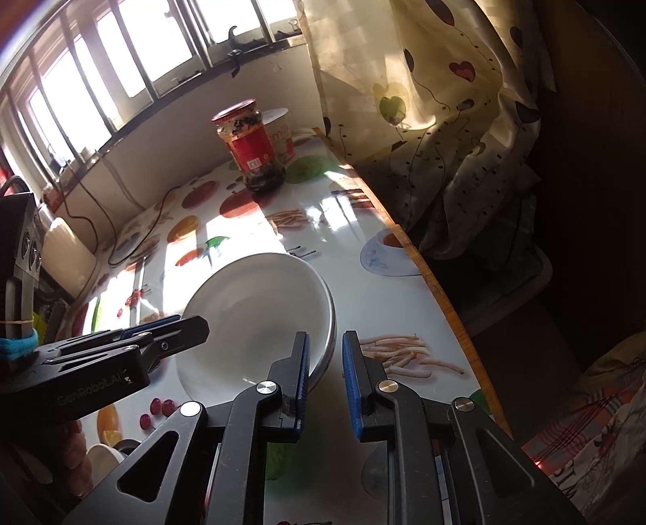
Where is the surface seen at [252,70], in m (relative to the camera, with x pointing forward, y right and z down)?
(0.374, -0.147, -0.429)

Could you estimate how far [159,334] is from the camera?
121 millimetres

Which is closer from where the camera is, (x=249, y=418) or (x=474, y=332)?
(x=249, y=418)

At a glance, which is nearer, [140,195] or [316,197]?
[316,197]

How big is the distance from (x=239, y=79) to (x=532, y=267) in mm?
819

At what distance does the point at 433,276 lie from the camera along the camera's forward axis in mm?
192

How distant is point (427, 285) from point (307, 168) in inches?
10.46

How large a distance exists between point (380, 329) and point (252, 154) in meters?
0.273

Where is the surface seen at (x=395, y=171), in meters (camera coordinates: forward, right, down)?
(0.399, 0.128, -0.182)

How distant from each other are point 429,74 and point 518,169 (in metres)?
0.217

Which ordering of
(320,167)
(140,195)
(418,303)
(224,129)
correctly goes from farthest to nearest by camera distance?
(140,195) → (320,167) → (224,129) → (418,303)

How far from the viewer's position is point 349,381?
8.7 cm

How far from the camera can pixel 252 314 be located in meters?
0.167

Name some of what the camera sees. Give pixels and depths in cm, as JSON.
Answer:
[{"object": "curtain", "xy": [424, 101], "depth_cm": 30.4}]

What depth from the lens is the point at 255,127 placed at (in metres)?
0.275

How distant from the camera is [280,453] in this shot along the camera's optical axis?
13.9cm

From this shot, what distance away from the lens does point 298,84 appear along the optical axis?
0.422m

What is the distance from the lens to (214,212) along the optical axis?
0.360 m
